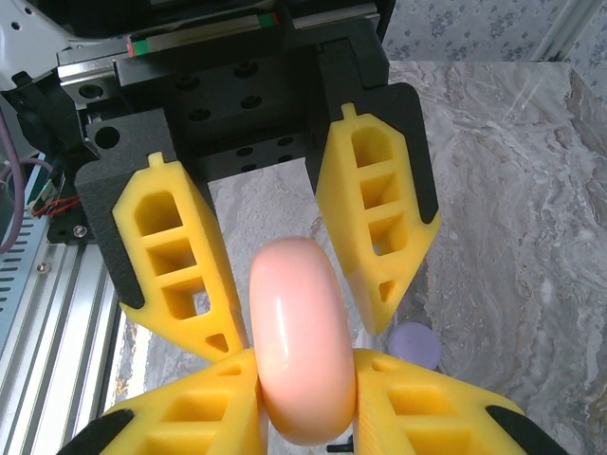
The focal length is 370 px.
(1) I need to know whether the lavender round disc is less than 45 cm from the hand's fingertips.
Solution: Yes.
